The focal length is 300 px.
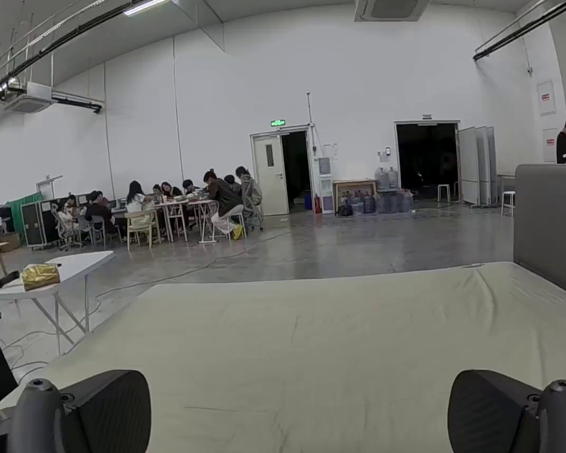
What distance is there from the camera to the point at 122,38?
632.9 cm

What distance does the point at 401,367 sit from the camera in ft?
2.30

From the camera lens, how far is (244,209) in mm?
5332

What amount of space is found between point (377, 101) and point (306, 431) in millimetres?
7269

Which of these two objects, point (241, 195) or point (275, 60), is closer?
point (241, 195)

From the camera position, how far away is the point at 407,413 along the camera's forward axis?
0.54 meters

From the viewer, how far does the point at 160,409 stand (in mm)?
627

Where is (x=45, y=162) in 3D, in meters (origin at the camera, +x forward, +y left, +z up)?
(8.054, 8.160, 2.206)

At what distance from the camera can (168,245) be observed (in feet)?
17.30

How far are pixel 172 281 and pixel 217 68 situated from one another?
6.04 m

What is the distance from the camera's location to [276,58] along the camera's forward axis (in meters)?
6.72

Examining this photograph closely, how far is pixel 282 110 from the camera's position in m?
6.96

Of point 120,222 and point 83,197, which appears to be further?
point 83,197

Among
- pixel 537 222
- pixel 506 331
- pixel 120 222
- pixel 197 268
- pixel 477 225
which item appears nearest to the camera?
pixel 506 331

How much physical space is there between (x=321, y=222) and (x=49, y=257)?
6160mm

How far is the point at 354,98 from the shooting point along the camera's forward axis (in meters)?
6.64

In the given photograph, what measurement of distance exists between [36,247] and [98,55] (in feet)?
18.80

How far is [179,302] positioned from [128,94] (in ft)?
27.43

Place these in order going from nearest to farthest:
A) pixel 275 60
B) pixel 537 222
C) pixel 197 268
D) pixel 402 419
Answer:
pixel 402 419
pixel 537 222
pixel 197 268
pixel 275 60

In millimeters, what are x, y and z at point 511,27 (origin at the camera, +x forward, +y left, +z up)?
(5181, -5939, 5312)

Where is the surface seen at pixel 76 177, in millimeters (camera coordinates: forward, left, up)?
(8099, 6615, 1572)

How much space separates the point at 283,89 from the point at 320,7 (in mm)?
2476

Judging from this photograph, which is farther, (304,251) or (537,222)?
(304,251)
